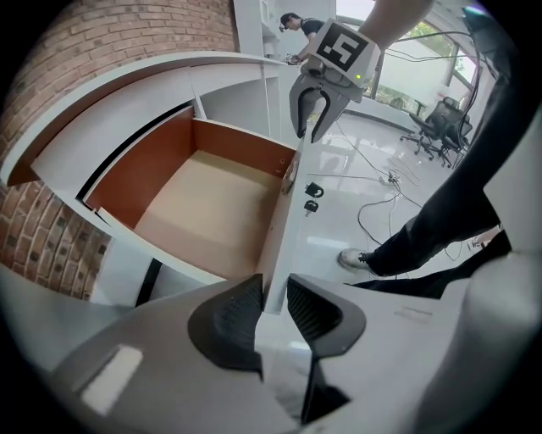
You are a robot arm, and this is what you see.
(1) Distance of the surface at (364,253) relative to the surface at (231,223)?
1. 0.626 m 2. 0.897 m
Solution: 1
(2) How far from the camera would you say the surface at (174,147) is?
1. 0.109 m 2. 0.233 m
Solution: 2
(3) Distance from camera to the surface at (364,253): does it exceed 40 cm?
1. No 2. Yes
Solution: 2
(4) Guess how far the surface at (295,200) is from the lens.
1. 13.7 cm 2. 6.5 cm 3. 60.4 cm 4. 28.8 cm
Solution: 1
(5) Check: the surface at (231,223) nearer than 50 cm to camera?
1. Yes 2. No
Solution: 1
